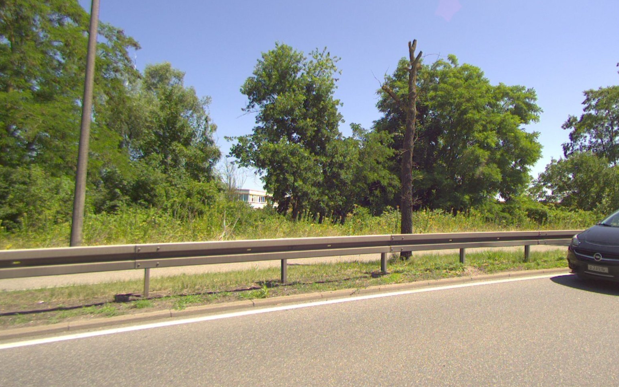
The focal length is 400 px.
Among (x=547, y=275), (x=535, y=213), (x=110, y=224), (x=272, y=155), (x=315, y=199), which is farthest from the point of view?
(x=535, y=213)

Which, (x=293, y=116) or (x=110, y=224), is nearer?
(x=110, y=224)

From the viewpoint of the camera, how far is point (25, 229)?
1337 cm

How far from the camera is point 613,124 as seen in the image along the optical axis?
34.8m

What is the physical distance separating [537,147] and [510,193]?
5.33 meters

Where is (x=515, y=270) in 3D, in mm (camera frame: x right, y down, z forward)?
(4008, 1452, 7425)

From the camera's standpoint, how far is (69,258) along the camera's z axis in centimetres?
492

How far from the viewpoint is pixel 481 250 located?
9.31m

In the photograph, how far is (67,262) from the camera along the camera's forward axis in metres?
4.81

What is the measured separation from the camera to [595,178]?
29.4 meters

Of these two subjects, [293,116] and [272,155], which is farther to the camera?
[293,116]

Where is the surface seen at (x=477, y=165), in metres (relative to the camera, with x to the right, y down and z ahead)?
(9.84, -1.60, 22.47)

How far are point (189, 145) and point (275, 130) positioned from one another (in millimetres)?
6016

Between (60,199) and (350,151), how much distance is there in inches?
544

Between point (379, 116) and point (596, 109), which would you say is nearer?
point (379, 116)

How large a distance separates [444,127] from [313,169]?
34.9ft

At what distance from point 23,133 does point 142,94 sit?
36.9 ft

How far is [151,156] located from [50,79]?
525 centimetres

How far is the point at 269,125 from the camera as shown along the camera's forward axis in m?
24.9

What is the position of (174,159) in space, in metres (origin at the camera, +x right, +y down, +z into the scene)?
(-7.76, -1.86, 23.66)

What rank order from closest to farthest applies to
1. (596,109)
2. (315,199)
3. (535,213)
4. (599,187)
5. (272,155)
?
(272,155)
(315,199)
(535,213)
(599,187)
(596,109)

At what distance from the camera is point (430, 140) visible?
27676mm

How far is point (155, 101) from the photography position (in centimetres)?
2488
